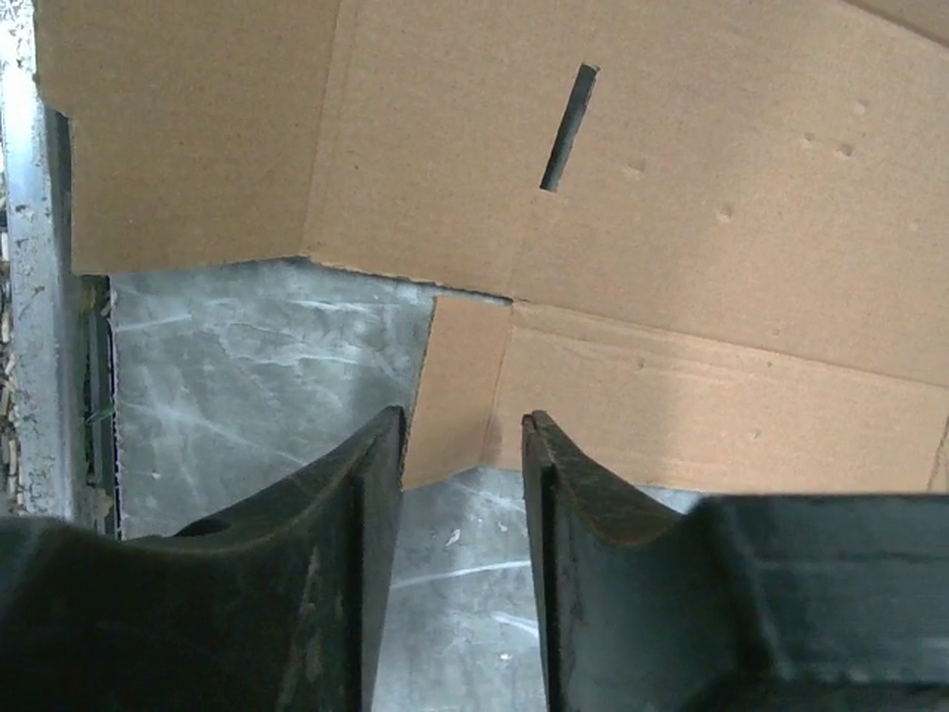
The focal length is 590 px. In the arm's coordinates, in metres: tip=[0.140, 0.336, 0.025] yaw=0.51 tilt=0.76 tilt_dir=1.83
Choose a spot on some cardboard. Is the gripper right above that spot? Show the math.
Cardboard: pixel (746, 215)
Where the gripper would land: (464, 405)
Gap right in the picture ≈ 0.082 m
Gap up in the picture ≈ 0.053 m
Picture right, in the arm's axes = (cos(yaw), sin(yaw)) = (cos(0.51), sin(0.51)) = (0.873, 0.488)
Picture up, in the arm's axes = (-sin(yaw), cos(yaw)) = (-0.488, 0.873)
Move = gap right × picture right + gap up × picture up = 0.082 × (0.873, 0.488) + 0.053 × (-0.488, 0.873) = (0.046, 0.086) m
Target = tip + move = (0.140, 0.336) + (0.046, 0.086) = (0.186, 0.422) m
Length of the move = √(0.046² + 0.086²) = 0.098 m
Lined up (within 0.02 m)? 0.098 ≥ 0.02, so no
